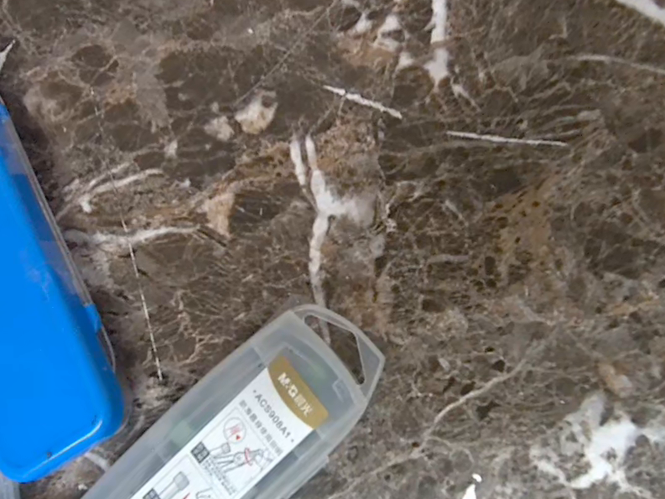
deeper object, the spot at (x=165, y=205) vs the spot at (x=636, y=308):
the spot at (x=165, y=205)
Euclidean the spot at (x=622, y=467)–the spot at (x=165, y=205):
0.18 meters
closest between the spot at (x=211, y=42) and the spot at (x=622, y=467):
the spot at (x=622, y=467)
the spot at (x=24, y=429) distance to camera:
0.20 meters
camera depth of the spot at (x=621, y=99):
0.18 meters
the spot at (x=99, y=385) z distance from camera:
0.20 meters
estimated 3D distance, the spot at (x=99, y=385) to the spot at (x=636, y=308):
0.18 meters
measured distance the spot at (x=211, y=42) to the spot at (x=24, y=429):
0.15 meters
